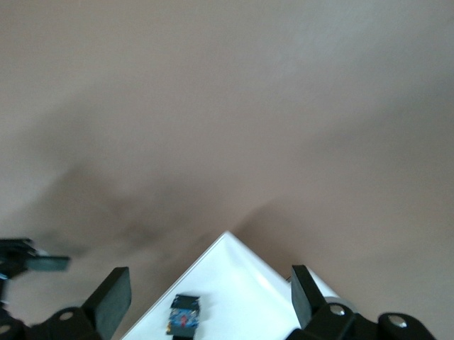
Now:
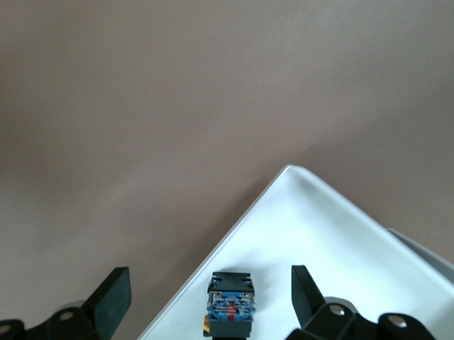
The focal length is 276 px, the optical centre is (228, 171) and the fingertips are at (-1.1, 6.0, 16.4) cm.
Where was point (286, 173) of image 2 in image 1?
[222, 238]
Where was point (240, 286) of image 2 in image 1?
[190, 306]
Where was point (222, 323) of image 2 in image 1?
[178, 327]
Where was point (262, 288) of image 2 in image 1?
[206, 306]
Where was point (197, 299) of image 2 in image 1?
[164, 312]
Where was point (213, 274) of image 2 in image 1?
[175, 296]
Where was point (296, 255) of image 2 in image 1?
[228, 288]
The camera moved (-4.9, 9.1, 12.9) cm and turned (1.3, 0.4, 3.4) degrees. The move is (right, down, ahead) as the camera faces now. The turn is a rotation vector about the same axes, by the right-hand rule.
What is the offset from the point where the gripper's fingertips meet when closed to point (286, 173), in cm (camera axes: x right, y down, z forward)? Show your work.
Match in image 1: (222, 238)
Lens distortion: small
Without the rotation = (222, 238) rotated by (-1.3, -0.4, -3.4) degrees = (224, 245)
Disparity in y = 245 - 173 = 72 px
Pixels from centre = 245 - 171 = 74 px
Depth = (focal length * move down - pixels from centre * move ahead) / disparity = (276 * 9.1 - 74 * 12.9) / 72 = (2511.6 - 954.6) / 72 = 1557 / 72 = 21.6 cm
Right of the camera = (x - centre x) * depth / focal length = (286 - 228) * 21.6 / 276 = 4.5 cm
Down from the camera = (y - centre y) * depth / focal length = (173 - 171) * 21.6 / 276 = 0.2 cm
From the fingertips = (right, down, depth) - fingertips = (4.5, 0.2, 21.6) - (-1.1, 6.0, 16.4) = (5.6, -5.8, 5.2) cm
Between the fingers? no
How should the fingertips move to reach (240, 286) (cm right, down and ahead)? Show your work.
Match in image 1: (190, 306)
Lens distortion: small
Without the rotation = (190, 306) rotated by (-1.3, -0.4, -3.4) degrees = (196, 316)
Disparity in x = 196 - 240 = -44 px
Pixels from centre = 196 - 228 = -32 px
Depth = (focal length * move right - pixels from centre * move ahead) / disparity = (276 * (-4.9) - (-32) * 12.9) / (-44) = (-1352.4 - (-412.8)) / (-44) = -939.6 / (-44) = 21.4 cm
Right of the camera = (x - centre x) * depth / focal length = (240 - 228) * 21.4 / 276 = 0.9 cm
Down from the camera = (y - centre y) * depth / focal length = (286 - 171) * 21.4 / 276 = 8.9 cm
From the fingertips = (right, down, depth) - fingertips = (0.9, 8.9, 21.4) - (-1.1, 6.0, 16.4) = (2.0, 2.9, 5.0) cm
Between the fingers? no
